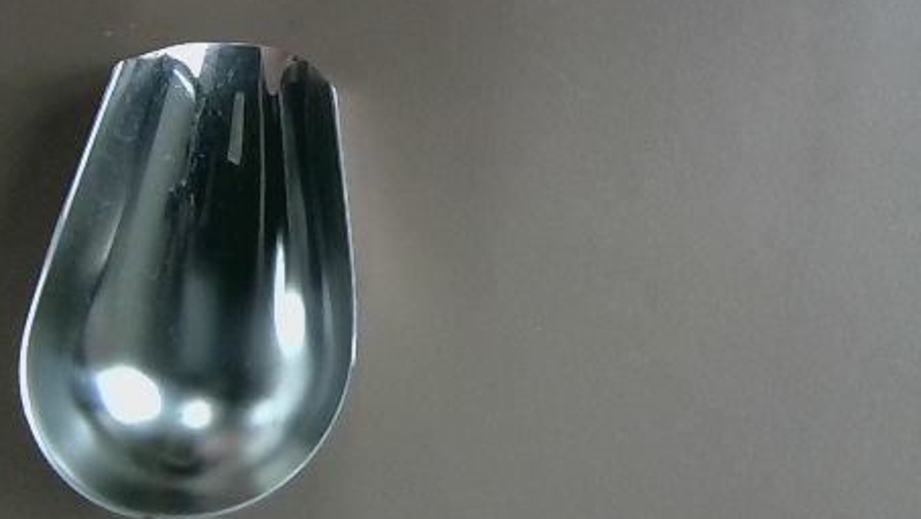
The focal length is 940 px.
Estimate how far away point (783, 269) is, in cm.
33.6
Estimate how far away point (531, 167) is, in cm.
32.8
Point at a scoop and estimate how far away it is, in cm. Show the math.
Location: (194, 316)
Endpoints: (138, 517), (277, 51)
Apparent size = √((277 - 138)² + (517 - 51)²) = 486 px
Physical size ≈ 14.8 cm
Distance from the camera = focal length × physical size / apparent size = 940 × 14.8 / 486 = 28.6 cm
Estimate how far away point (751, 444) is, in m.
0.34
